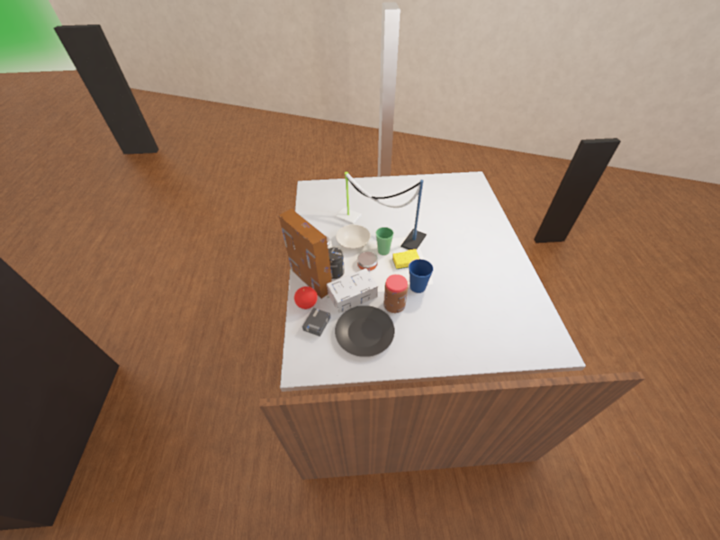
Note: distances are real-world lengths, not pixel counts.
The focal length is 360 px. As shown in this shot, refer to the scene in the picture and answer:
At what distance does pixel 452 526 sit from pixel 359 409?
2.693 feet

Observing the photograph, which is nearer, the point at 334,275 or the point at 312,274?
the point at 312,274

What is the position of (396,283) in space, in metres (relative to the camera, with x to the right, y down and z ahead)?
(0.124, 0.047, 1.205)

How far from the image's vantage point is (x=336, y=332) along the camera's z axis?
3.995 ft

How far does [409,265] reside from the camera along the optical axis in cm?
130.1

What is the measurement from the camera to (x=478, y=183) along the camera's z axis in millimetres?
1820

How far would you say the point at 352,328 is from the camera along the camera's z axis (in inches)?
48.89

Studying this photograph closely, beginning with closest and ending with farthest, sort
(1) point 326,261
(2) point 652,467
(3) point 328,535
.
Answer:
(1) point 326,261
(3) point 328,535
(2) point 652,467

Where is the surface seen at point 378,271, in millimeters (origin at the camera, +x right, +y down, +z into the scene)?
(74, 5, 1425)

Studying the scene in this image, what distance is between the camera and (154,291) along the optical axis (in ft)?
7.11

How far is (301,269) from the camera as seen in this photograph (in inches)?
52.35

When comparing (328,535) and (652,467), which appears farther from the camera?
(652,467)

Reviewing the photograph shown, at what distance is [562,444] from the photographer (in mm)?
1555

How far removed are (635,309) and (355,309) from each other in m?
1.75

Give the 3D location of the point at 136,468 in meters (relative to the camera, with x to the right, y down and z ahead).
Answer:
(-0.954, 0.847, 1.516)

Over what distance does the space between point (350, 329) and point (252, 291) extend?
111.0 cm

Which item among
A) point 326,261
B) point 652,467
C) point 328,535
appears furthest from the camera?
point 652,467

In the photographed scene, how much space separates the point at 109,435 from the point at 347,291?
4.347ft

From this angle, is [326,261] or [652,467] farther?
[652,467]

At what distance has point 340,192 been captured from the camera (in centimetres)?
178.6

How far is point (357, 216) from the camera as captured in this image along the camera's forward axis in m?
1.63

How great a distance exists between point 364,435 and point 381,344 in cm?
28.4

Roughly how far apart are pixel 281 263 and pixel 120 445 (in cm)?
123.1
